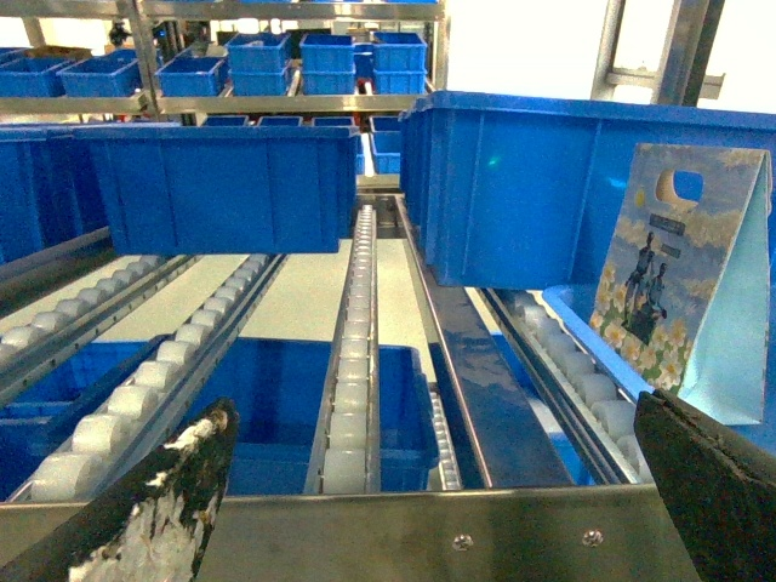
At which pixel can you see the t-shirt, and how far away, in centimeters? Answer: I can't see the t-shirt here.
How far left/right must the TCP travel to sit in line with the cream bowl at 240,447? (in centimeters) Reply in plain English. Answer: I'd need a view that shows the cream bowl, and this one doesn't.
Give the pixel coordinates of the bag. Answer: 673,268
